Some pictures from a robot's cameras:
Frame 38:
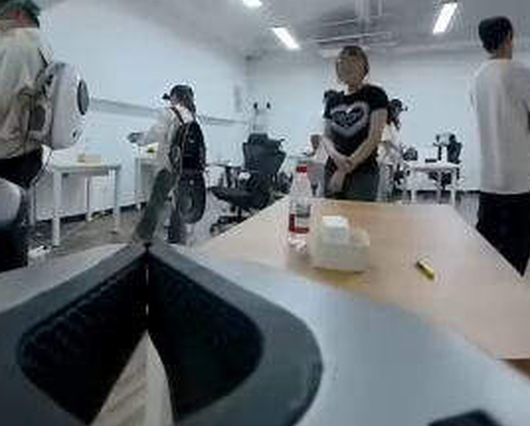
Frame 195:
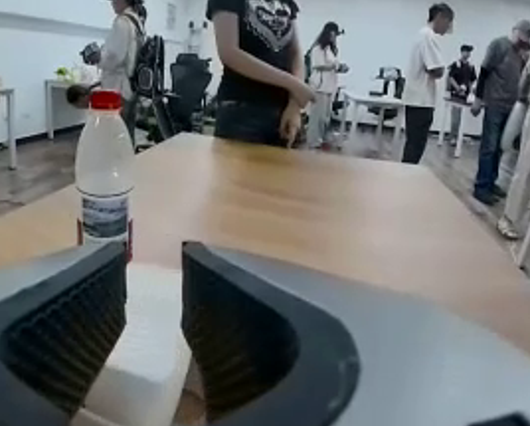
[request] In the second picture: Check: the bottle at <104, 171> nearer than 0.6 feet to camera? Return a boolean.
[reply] False
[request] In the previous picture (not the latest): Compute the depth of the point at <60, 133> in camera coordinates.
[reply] Maybe 3.4 feet.
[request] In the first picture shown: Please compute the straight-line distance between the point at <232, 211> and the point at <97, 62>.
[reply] Straight line: 7.9 feet.
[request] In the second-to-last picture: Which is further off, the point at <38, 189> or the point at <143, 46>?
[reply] Probably the point at <143, 46>.
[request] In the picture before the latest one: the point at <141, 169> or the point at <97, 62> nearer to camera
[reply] Closer: the point at <97, 62>
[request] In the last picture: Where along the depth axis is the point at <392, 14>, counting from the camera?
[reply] About 14.6 feet.
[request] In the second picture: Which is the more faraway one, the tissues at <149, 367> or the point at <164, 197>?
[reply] That's the point at <164, 197>.
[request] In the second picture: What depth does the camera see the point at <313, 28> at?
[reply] The point at <313, 28> sits about 15.4 feet away.
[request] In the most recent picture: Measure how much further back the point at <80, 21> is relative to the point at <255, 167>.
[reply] Depth difference is 5.6 feet.
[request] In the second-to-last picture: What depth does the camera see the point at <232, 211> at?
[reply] 12.4 feet or so.
